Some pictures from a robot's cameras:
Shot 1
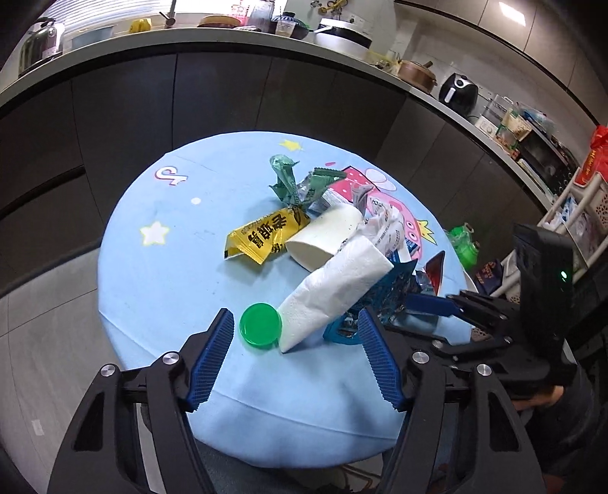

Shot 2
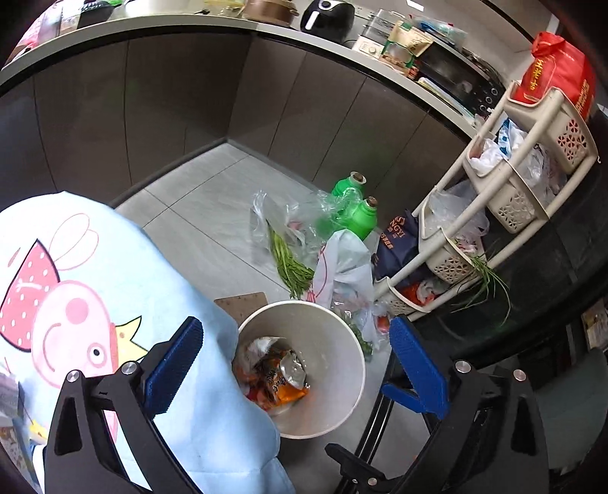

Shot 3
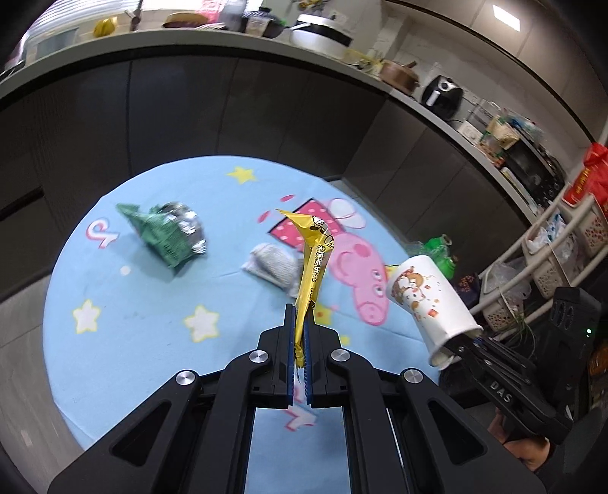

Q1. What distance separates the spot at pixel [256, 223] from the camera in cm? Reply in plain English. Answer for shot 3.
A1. I'd estimate 32.8 cm.

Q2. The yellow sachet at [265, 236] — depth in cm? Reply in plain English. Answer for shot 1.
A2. The yellow sachet at [265, 236] sits about 24.6 cm away.

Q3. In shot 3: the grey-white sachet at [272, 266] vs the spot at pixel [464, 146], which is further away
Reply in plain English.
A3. The spot at pixel [464, 146].

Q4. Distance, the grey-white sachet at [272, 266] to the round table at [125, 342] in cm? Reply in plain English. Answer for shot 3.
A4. About 18.4 cm, straight-line.

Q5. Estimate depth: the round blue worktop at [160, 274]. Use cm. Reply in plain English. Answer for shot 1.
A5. 20.6 cm from the camera.

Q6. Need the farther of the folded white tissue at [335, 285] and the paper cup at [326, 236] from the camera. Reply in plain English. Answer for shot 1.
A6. The paper cup lies farther out.

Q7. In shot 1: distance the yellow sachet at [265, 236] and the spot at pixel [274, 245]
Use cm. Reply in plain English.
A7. I get 1.4 cm.

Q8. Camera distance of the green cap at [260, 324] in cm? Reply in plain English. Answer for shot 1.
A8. The camera is 20.0 cm from the green cap at [260, 324].

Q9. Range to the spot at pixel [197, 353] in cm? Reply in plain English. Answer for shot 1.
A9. The spot at pixel [197, 353] sits about 7.6 cm away.

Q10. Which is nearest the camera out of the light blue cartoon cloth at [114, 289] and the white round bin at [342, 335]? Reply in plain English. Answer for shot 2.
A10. I'd say the light blue cartoon cloth.

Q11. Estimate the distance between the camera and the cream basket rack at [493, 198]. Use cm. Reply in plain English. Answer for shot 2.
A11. Around 43.4 cm.

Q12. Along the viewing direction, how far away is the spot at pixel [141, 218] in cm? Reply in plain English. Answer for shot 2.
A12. It's 82.9 cm away.

